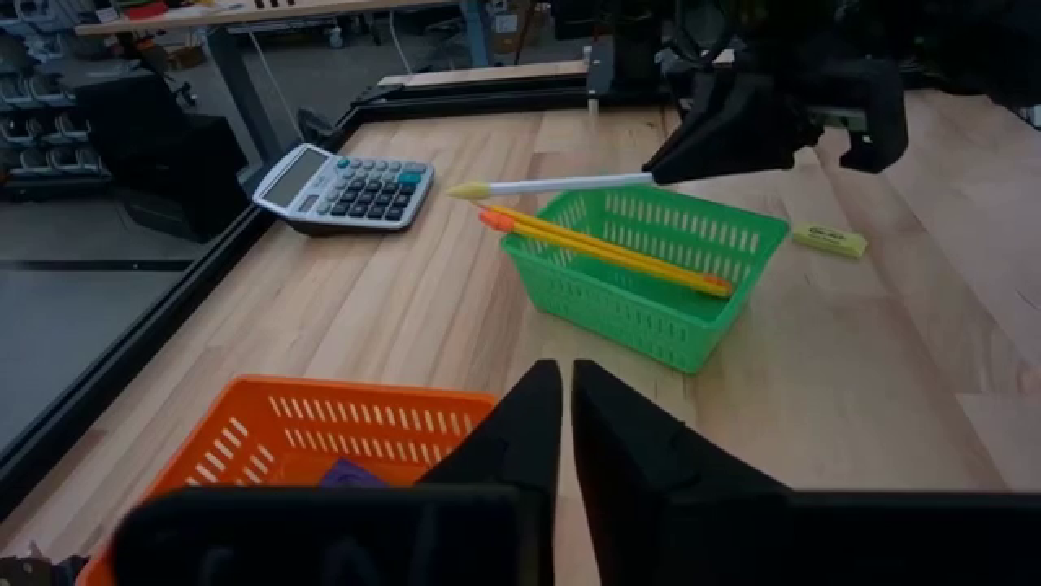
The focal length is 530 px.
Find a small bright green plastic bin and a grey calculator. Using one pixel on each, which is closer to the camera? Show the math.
Small bright green plastic bin: pixel (713, 238), depth ~ 35.0 cm
Grey calculator: pixel (334, 194), depth ~ 50.3 cm
Compare the depths: 35.0 < 50.3
Answer: small bright green plastic bin
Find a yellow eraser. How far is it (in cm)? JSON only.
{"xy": [843, 243], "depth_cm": 38.5}
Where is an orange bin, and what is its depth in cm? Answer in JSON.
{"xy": [280, 425], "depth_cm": 29.3}
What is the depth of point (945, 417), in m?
0.275
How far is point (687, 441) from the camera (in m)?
0.070
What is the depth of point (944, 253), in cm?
37.2
